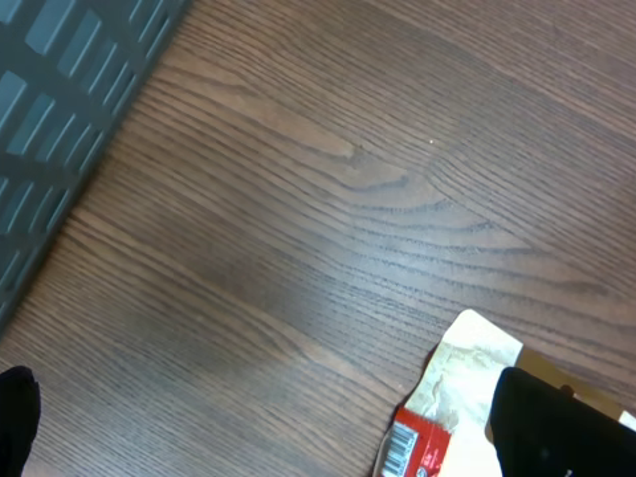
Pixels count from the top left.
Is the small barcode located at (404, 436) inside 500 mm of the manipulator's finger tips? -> Yes
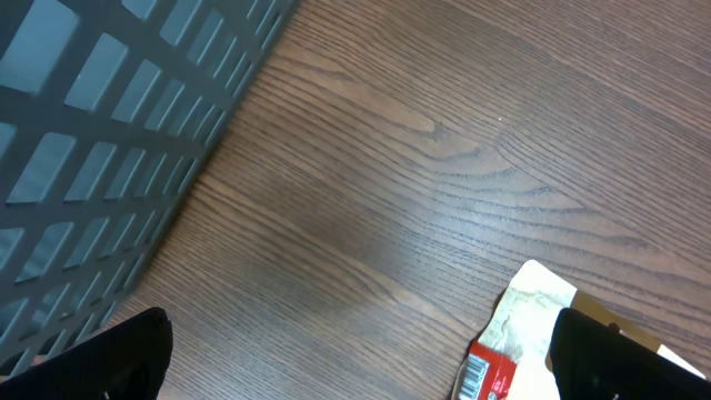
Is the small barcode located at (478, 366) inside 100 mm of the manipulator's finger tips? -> No
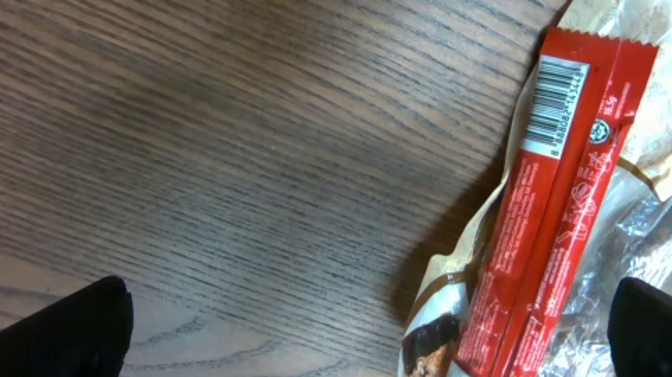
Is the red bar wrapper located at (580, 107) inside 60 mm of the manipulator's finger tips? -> No
